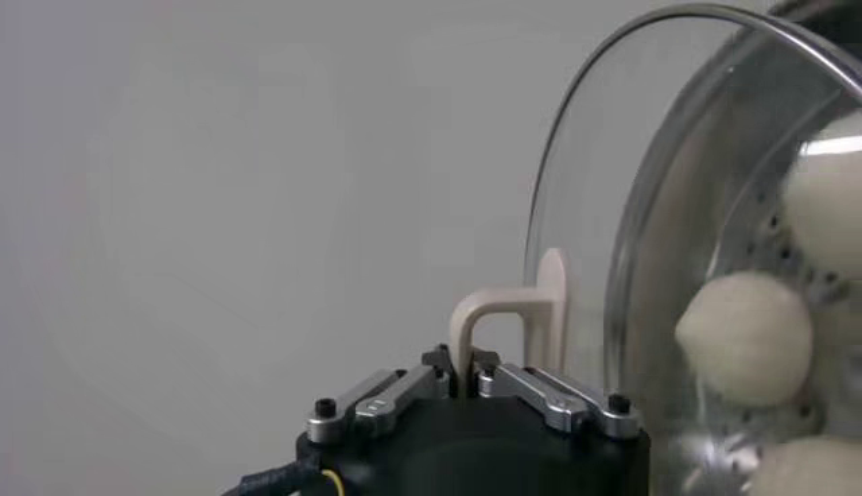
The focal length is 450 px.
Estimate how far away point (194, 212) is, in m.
0.548
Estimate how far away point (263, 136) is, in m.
0.533
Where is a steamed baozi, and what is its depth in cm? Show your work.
Location: (745, 337)
Opposite edges: (713, 389), (787, 285)
Span in pixels = √((787 − 713)² + (389 − 285)²) = 128 px
Actual span ≈ 7.6 cm
Distance from the camera = focal length × actual span / span in pixels = 450 × 7.6 / 128 = 26.7 cm
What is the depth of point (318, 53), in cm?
51.8
